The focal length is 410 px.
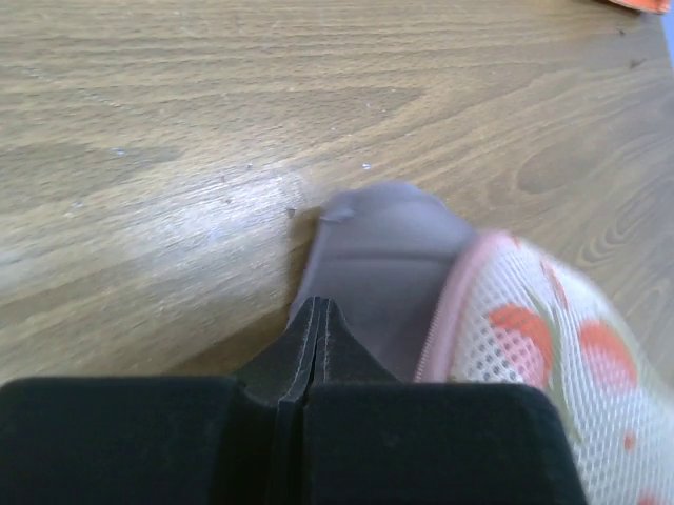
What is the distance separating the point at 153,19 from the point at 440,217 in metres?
0.12

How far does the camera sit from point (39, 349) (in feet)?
0.37

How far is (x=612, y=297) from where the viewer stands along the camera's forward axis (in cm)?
31.3

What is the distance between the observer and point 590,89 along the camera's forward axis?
1.083 feet

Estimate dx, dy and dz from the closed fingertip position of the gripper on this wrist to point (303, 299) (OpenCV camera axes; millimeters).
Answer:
(-7, -3, 10)

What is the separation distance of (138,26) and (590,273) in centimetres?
31.0

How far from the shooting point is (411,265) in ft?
0.51

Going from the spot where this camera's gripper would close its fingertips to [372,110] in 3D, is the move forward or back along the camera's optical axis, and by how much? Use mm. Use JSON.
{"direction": "forward", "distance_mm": 44}

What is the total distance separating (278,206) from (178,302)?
5.2 centimetres

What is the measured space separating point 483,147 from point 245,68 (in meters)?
0.15

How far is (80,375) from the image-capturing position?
0.12 m

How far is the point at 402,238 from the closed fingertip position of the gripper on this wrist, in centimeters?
4.1

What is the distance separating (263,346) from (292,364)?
67 millimetres

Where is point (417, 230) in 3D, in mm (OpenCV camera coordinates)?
(30, -10, 157)

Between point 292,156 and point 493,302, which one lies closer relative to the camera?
point 493,302

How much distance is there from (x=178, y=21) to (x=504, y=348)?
0.15m

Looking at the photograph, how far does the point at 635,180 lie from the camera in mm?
363

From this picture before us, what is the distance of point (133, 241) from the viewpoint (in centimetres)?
13.0

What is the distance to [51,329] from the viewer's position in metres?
0.12

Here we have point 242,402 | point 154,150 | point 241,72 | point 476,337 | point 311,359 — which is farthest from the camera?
point 241,72

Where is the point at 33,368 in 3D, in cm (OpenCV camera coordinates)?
(-8.4, 3.1, 11.2)

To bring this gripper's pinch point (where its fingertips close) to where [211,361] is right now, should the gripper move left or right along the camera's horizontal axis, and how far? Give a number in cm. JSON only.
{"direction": "left", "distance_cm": 3.7}

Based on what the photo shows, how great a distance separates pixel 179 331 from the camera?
5.29 inches

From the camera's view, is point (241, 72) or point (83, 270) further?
point (241, 72)

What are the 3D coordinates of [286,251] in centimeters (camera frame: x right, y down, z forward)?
(-2.0, -0.2, 16.0)

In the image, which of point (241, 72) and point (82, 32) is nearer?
point (82, 32)

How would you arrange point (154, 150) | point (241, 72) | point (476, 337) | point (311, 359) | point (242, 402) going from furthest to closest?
point (241, 72)
point (154, 150)
point (476, 337)
point (311, 359)
point (242, 402)
